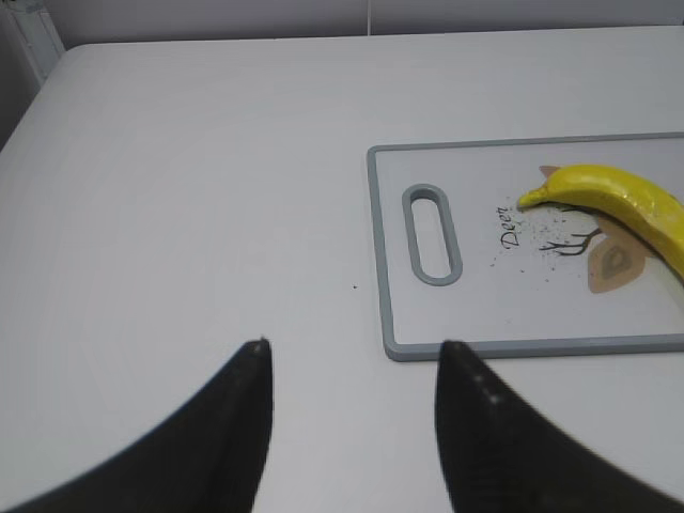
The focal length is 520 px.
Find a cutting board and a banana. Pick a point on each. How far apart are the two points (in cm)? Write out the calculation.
Cutting board: at (549, 280), depth ≈ 40.7 cm
Banana: at (613, 191), depth ≈ 42.6 cm
Gap in the image plane ≈ 9.1 cm
Depth gap = 42.6 - 40.7 = 1.9 cm
Distance = √(gap in the image plane² + depth gap²) = √(9.1² + 1.9²) = 9.3 cm
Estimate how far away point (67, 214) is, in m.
0.48
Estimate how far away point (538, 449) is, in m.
0.08
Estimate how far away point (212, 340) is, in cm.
39.0
